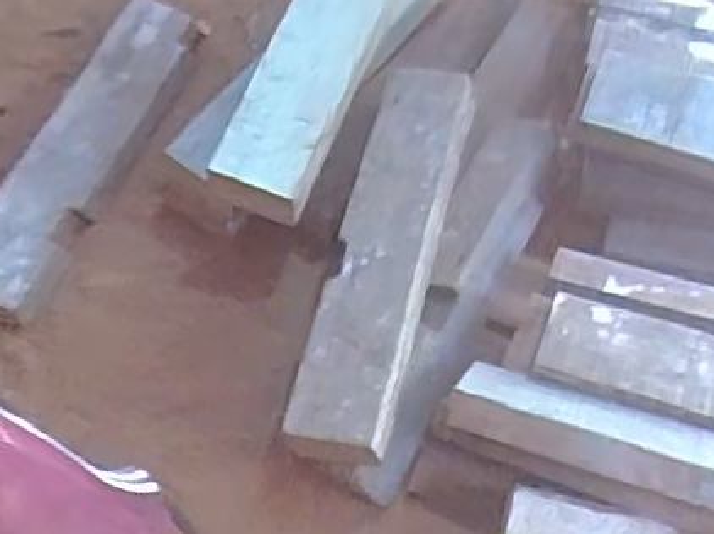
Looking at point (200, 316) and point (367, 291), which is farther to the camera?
point (200, 316)

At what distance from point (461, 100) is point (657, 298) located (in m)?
0.359

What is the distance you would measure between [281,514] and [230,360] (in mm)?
213

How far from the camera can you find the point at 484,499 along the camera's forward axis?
1.172 meters

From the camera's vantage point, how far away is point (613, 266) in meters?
1.210

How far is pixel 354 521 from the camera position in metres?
1.216

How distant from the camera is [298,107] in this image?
48.18 inches

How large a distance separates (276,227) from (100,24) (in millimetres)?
473

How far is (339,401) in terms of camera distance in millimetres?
1102

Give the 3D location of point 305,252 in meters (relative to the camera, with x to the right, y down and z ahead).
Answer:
(-0.067, -0.018, 1.289)

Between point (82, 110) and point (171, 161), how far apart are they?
0.178 metres

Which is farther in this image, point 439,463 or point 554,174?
point 554,174

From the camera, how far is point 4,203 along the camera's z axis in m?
1.357

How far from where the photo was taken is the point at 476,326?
1.227 metres

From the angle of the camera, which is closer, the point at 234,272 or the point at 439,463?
the point at 439,463

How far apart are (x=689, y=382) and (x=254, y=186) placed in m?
0.572

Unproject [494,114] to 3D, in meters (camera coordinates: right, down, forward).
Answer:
(0.188, -0.207, 1.309)

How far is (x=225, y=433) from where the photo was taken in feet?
4.183

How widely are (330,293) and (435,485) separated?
0.275 m

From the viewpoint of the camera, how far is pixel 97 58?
1.452 metres

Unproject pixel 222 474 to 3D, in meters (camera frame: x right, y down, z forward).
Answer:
(-0.173, 0.269, 1.261)
